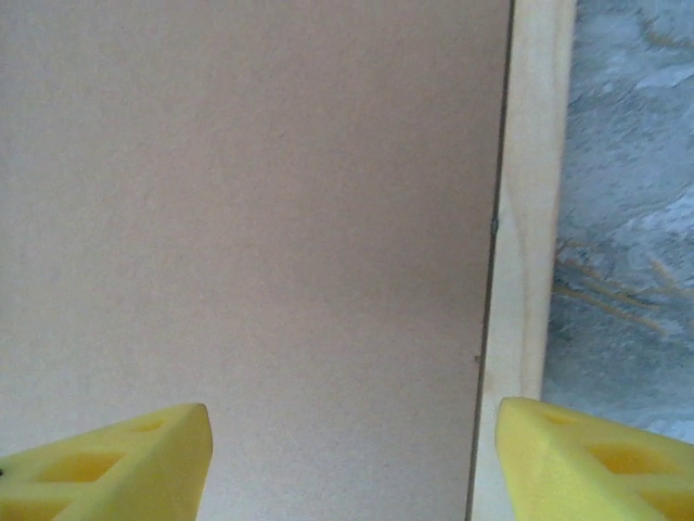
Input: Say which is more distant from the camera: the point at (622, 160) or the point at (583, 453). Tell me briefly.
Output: the point at (622, 160)
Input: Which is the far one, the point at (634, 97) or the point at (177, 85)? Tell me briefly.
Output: I think the point at (177, 85).
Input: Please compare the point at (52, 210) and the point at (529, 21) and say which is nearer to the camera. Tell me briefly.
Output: Pretty sure it's the point at (529, 21).
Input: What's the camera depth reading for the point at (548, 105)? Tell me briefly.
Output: The point at (548, 105) sits about 0.119 m away.
